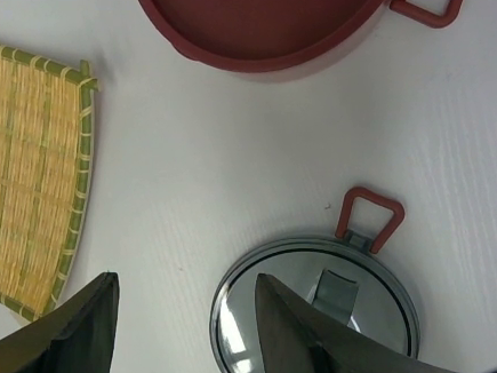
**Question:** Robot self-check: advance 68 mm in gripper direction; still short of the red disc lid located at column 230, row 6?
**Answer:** Yep

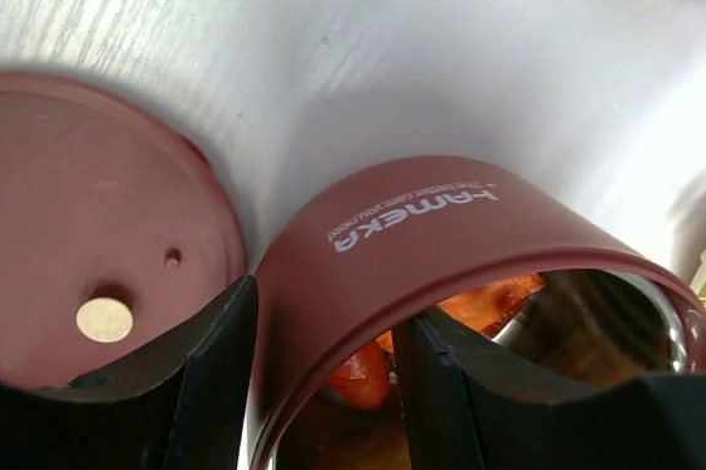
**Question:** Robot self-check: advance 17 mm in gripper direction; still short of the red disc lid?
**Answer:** Yep

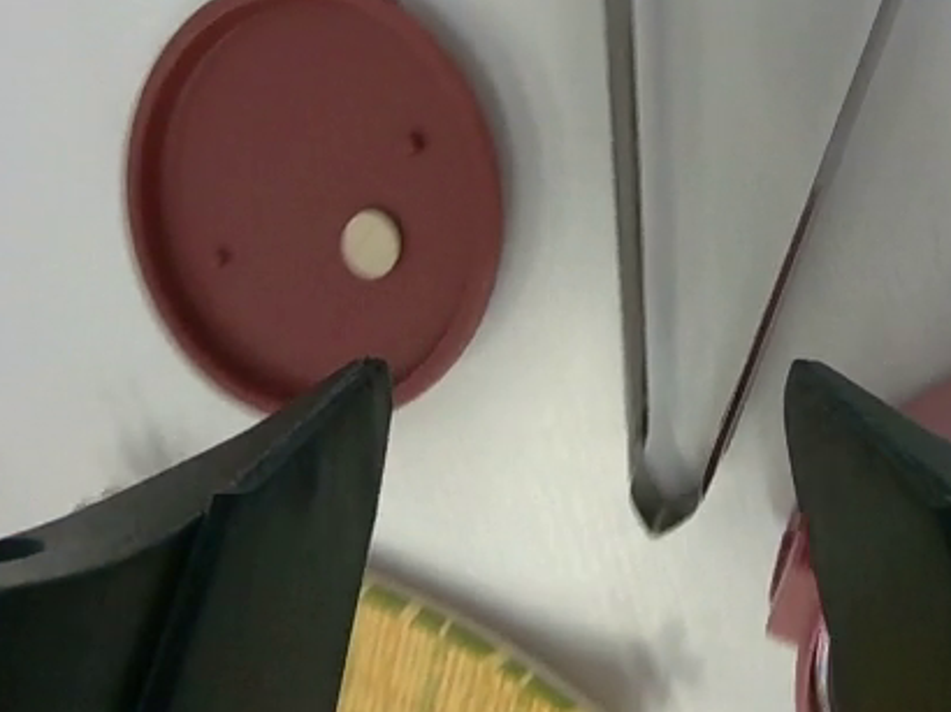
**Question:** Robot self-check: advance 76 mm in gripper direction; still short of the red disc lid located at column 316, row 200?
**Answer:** Yep

